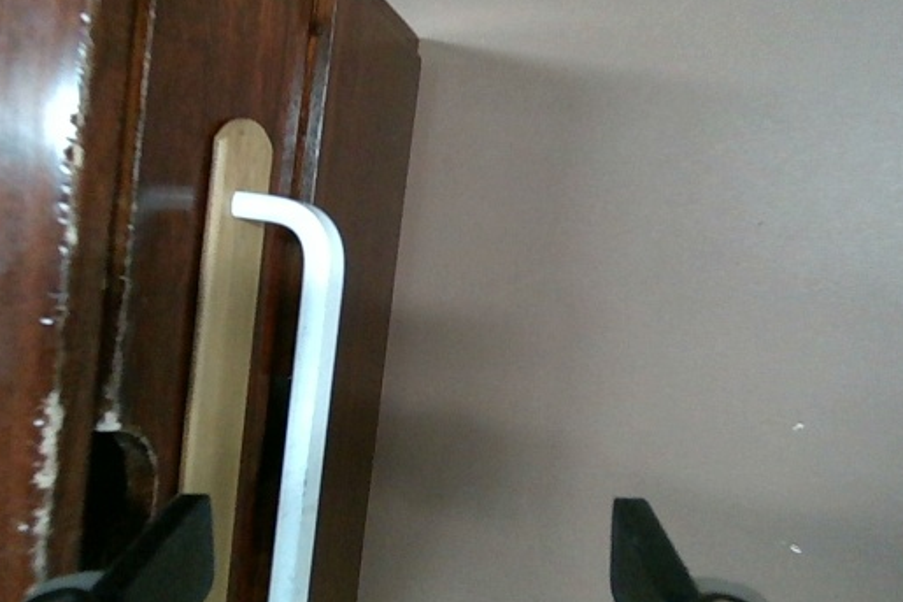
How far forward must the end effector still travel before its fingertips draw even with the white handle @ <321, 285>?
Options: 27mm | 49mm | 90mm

27mm

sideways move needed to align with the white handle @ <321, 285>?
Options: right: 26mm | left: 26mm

left: 26mm

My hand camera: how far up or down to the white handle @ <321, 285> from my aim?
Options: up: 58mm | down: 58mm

up: 58mm

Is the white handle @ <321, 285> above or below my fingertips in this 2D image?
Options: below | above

above

